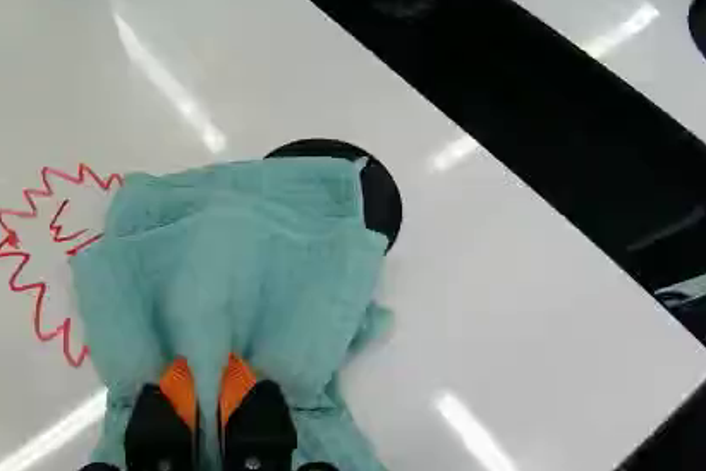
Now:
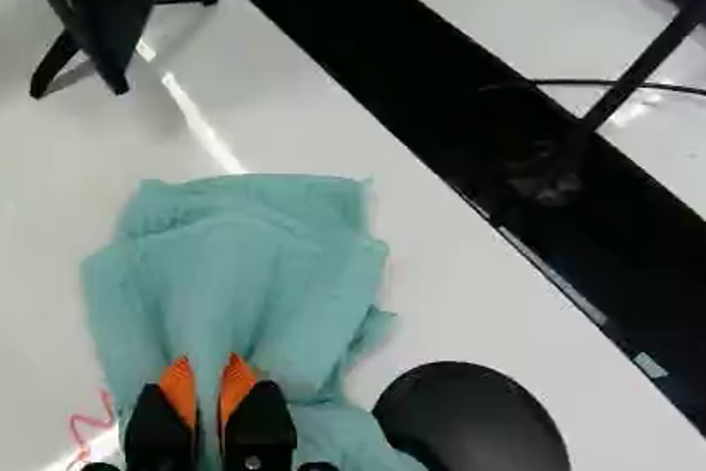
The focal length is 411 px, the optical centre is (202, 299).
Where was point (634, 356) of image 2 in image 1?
[466, 129]
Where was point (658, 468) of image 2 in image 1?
[476, 203]
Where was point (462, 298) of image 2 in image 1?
[323, 92]
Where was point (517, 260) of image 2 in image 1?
[371, 60]
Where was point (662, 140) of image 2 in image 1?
out of view
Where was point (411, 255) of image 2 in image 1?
[283, 64]
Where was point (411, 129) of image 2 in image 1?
out of view
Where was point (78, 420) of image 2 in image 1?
[3, 213]
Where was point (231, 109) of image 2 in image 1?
out of view
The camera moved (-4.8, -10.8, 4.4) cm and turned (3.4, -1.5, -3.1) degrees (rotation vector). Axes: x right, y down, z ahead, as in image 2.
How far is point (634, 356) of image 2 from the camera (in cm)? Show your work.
Match in image 1: (466, 129)
Lens distortion: too large to triangulate
Estimated depth: about 20.3 cm
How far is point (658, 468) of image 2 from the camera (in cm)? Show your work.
Match in image 1: (476, 203)
Lens distortion: too large to triangulate
Estimated depth: about 18.0 cm
